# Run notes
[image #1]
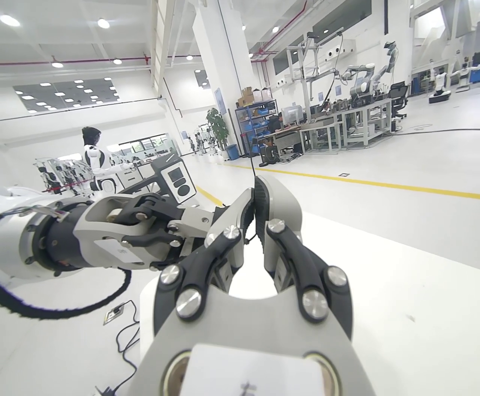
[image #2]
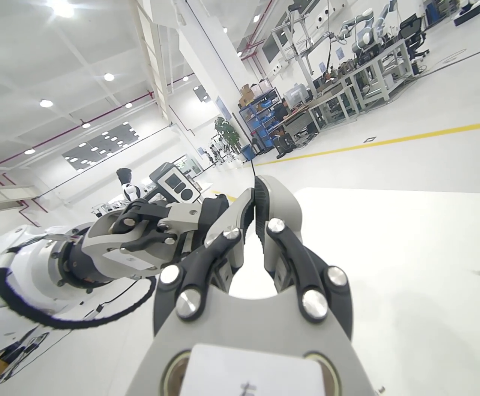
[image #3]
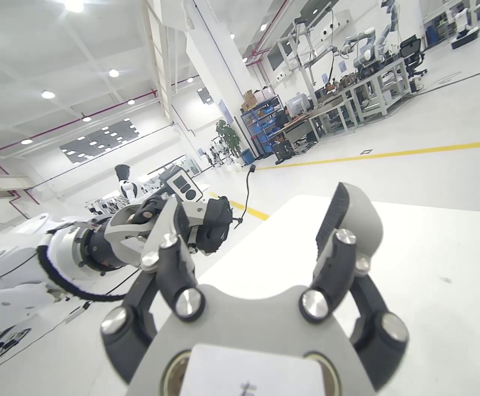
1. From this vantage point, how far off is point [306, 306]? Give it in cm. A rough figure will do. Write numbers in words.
six centimetres
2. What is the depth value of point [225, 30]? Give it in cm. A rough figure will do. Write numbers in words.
four hundred sixty-five centimetres
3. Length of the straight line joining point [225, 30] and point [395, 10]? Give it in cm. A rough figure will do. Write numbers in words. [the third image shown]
three hundred ninety centimetres
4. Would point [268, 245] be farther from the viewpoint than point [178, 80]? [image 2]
no
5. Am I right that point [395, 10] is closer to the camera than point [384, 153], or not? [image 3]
no
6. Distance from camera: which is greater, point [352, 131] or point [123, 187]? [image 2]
point [352, 131]
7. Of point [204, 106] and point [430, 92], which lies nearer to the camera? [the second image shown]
point [430, 92]
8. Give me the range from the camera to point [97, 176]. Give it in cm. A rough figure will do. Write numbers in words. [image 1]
two hundred twenty-seven centimetres
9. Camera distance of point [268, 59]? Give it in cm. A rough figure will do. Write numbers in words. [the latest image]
six hundred sixty-seven centimetres
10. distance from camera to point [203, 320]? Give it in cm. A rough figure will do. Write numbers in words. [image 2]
six centimetres
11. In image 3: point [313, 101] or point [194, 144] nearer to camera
point [313, 101]
